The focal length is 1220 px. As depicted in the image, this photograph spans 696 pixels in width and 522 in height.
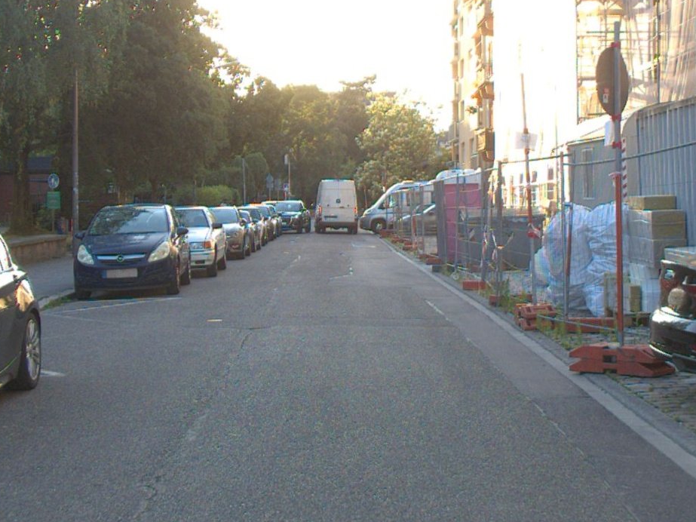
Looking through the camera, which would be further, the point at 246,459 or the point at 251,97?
the point at 251,97

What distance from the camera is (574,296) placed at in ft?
54.7

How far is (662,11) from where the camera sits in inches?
1089

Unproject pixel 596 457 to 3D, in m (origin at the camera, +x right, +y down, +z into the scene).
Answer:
(1.50, 1.13, 7.43)

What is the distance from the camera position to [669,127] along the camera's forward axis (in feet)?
50.0

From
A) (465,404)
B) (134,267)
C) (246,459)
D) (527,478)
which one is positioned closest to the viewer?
(527,478)

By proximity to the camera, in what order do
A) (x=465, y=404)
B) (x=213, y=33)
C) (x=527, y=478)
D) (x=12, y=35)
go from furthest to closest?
(x=213, y=33)
(x=12, y=35)
(x=465, y=404)
(x=527, y=478)

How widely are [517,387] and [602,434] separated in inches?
77.3

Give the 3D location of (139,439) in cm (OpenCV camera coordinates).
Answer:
(-135, 110, 794)

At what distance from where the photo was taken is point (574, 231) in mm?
16244

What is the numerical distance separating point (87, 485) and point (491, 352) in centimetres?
625

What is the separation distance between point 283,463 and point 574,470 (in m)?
1.69

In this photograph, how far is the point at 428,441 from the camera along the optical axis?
7790mm

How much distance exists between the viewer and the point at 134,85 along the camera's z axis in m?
47.3

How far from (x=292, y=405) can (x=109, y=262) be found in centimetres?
1110

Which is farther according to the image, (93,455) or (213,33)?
(213,33)

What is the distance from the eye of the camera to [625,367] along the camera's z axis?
10.7 metres

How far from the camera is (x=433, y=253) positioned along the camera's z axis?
32.3 m

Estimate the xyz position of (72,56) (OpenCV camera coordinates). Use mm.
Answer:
(-6511, -4608, 28598)

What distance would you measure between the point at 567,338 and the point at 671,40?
15.3 m

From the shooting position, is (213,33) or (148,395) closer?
(148,395)

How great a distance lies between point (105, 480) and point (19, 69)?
2075cm

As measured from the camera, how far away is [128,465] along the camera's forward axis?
285 inches
